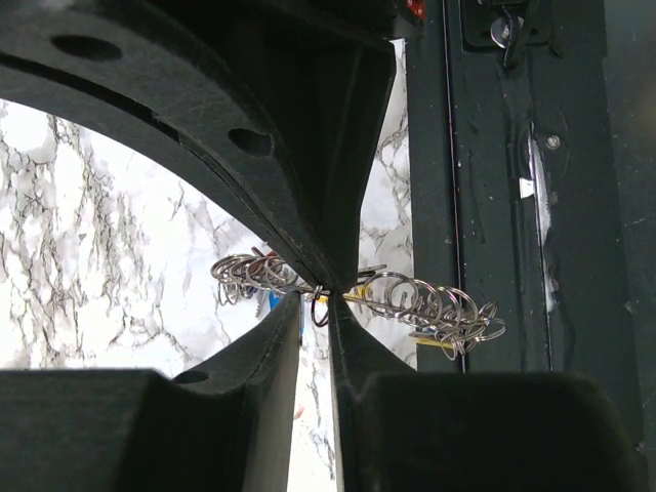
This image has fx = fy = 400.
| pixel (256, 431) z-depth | 6.2 cm |
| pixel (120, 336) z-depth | 32.3 cm |
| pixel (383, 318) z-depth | 31.3 cm |
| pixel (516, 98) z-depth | 32.5 cm |
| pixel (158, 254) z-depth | 32.8 cm |
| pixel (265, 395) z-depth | 7.0 cm |
